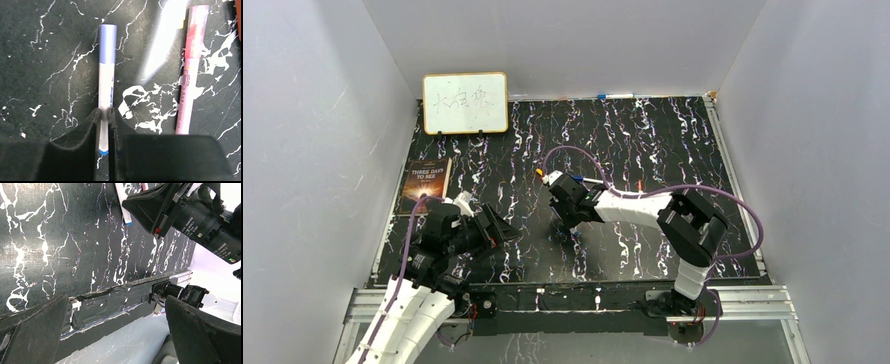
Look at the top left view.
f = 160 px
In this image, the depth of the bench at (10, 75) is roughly 145 mm.
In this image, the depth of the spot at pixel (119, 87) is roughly 151 mm.
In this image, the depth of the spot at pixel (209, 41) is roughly 139 mm.
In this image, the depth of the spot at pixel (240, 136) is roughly 171 mm.
